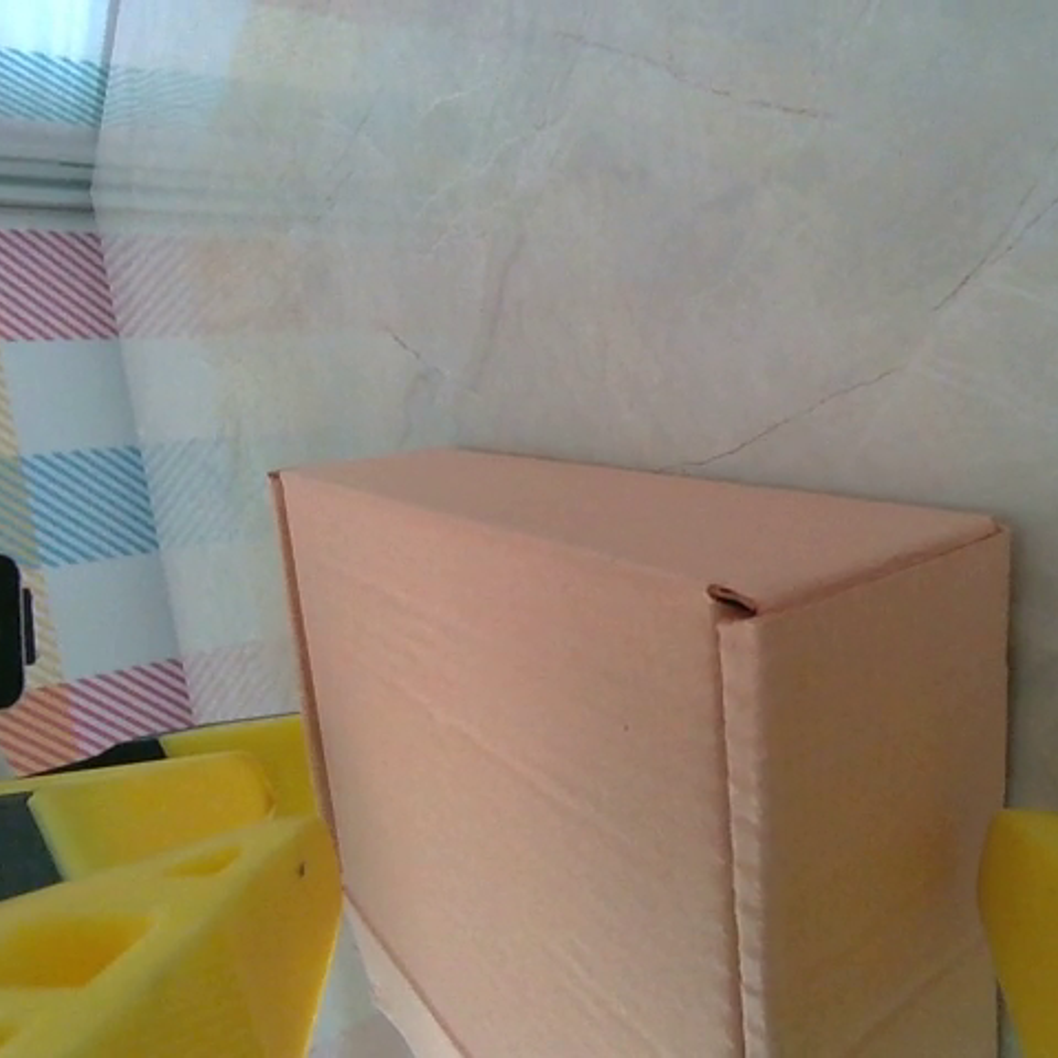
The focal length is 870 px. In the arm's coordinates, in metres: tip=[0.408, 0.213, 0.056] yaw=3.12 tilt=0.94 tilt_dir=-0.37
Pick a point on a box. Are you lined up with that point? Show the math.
Box: at (660, 737)
Going straight down, the gripper lands at: (656, 858)
Offset right in the picture ~ 0.004 m
Offset up in the picture ~ 0.016 m
Picture right, in the arm's axes = (cos(yaw), sin(yaw)) = (cos(3.12), sin(3.12)) = (-1.000, 0.022)
Picture up, in the arm's axes = (-sin(yaw), cos(yaw)) = (-0.022, -1.000)
Move = offset right * picture right + offset up * picture up = 0.004 * (-1.000, 0.022) + 0.016 * (-0.022, -1.000) = (-0.004, -0.016) m
Goal = tip + move = (0.408, 0.213) + (-0.004, -0.016) = (0.404, 0.197) m
Distance to move = sqrt((-0.004)**2 + (-0.016)**2) = 0.016 m
Lined up (within 0.02 m)? 0.016 < 0.02, so yes
